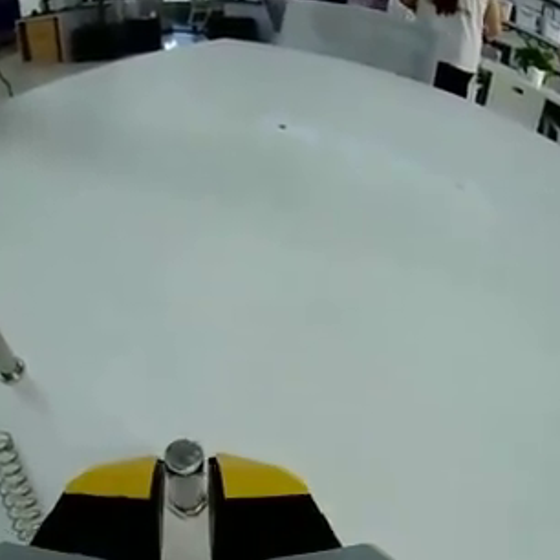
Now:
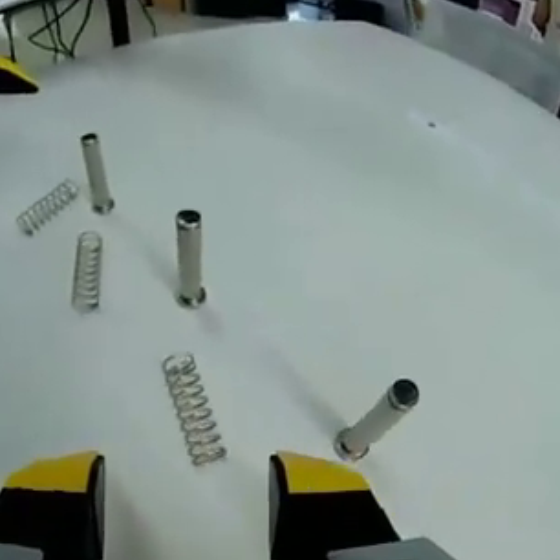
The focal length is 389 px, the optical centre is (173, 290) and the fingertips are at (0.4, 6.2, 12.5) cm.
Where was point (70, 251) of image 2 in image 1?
out of view
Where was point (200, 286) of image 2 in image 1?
[14, 359]
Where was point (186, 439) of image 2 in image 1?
[9, 515]
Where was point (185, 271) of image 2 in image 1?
out of view
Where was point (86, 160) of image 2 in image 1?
out of view
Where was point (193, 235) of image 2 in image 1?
out of view
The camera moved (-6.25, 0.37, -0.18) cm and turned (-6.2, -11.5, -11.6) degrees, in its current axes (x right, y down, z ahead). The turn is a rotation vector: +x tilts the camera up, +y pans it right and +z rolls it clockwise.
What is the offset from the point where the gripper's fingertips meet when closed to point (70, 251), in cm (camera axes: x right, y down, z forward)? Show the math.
In image 1: out of view, so can't triangulate
Estimated depth ≈ 24.7 cm
Right of the camera ≈ -6.8 cm
Down from the camera ≈ -2.5 cm
From the fingertips = (right, down, depth) - fingertips = (-6.8, -2.5, 24.7) - (0.4, 6.2, 12.5) = (-7.2, -8.7, 12.2) cm
Between the fingers? no
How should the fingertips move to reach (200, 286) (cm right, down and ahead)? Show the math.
In image 1: (14, 359)
Lens distortion: too large to triangulate
Estimated depth ≈ 20.8 cm
Right of the camera = (x - centre x) * depth / focal length = (200 - 173) * 20.8 / 389 = 1.4 cm
Down from the camera = (y - centre y) * depth / focal length = (286 - 290) * 20.8 / 389 = -0.2 cm
From the fingertips = (right, down, depth) - fingertips = (1.4, -0.2, 20.8) - (0.4, 6.2, 12.5) = (1.0, -6.4, 8.3) cm
Between the fingers? no
